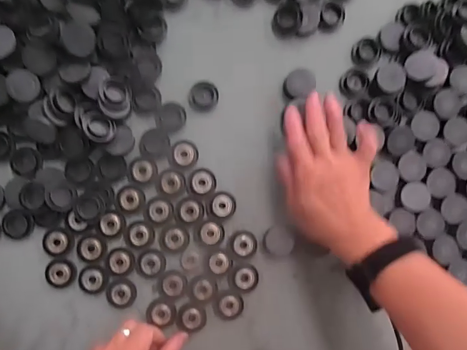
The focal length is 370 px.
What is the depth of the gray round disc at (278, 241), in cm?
41.2
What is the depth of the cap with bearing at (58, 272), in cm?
40.2
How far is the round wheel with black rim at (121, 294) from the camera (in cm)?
40.6
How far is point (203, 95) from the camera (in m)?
0.40
